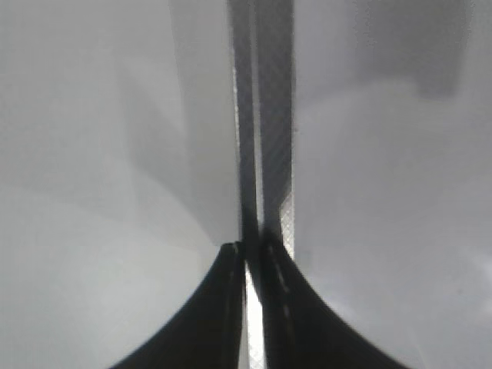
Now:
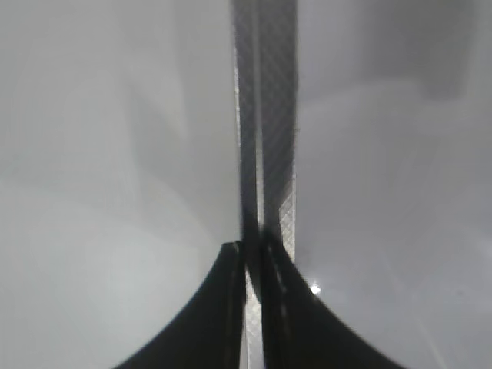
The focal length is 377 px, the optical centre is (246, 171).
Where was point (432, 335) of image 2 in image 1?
[427, 350]
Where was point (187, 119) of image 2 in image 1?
[187, 134]
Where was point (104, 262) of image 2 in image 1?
[102, 273]
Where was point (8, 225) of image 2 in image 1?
[9, 235]
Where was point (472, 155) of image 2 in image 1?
[465, 172]
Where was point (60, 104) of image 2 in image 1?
[63, 117]
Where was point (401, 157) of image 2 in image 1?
[396, 173]
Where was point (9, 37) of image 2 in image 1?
[15, 52]
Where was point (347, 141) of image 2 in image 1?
[343, 156]
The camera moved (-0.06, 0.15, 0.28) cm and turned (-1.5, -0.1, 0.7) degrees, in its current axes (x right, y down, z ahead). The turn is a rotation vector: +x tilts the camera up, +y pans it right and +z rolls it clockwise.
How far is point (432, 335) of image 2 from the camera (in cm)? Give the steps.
Match in image 1: (427, 350)
Lens distortion: small
Corrected for the turn = (427, 350) rotated by (1.5, 0.1, -0.7) degrees = (428, 336)
Shift in x = 428 - 432 = -4 px, too small to triangulate
Depth ≈ 16.4 cm
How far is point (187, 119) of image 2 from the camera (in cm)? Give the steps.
Match in image 1: (187, 134)
Lens distortion: small
Corrected for the turn = (187, 134) rotated by (1.5, 0.1, -0.7) degrees = (187, 125)
Shift in y = 125 - 119 = 6 px, too small to triangulate
Depth ≈ 12.6 cm
